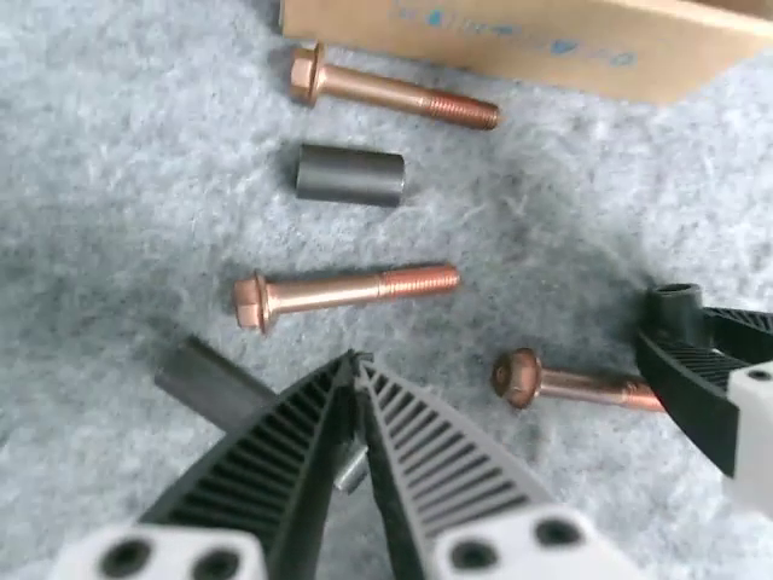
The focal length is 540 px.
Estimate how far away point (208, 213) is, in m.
0.173
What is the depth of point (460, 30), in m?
0.174
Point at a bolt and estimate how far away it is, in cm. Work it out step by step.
Location: (344, 291)
Endpoints: (235, 308), (438, 263)
Size in pixels = √((438 - 235)² + (308 - 263)²) = 208 px
Physical size ≈ 6.8 cm
Depth = focal length × physical size / size in pixels = 540 × 6.8 / 208 = 17.7 cm
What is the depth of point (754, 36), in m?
0.166
